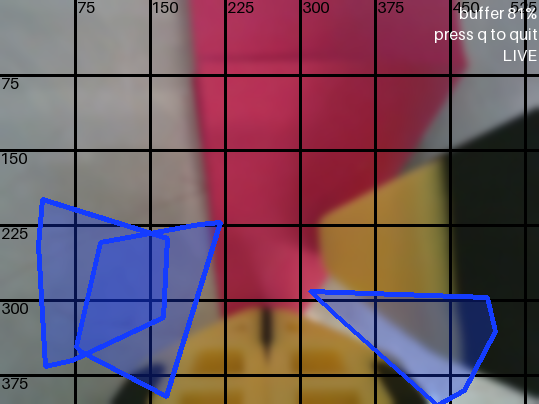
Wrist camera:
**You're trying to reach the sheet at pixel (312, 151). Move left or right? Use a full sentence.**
Relative to the gripper, the sheet at pixel (312, 151) is on the right.

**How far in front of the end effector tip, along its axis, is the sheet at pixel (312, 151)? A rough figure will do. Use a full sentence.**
The fingertips would draw even with the sheet at pixel (312, 151) after a forward move of 2 centimeters.

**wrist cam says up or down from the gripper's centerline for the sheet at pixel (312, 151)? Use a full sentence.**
In the gripper's camera frame, the direction toward the sheet at pixel (312, 151) is up.

